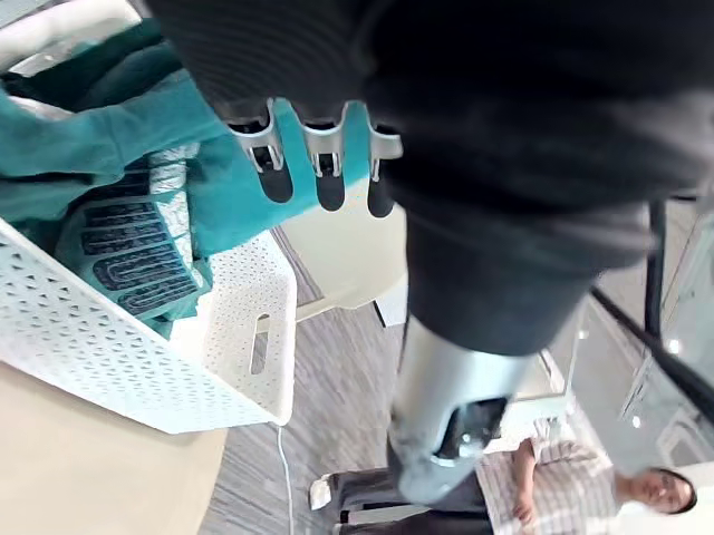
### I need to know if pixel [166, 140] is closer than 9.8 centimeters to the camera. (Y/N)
N

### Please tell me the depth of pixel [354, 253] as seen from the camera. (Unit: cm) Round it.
53 centimeters

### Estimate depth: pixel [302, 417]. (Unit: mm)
1543 millimeters

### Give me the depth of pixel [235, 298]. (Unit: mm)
483 millimeters

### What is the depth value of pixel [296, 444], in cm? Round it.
142 centimeters

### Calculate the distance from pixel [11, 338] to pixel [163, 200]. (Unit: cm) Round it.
12 centimeters

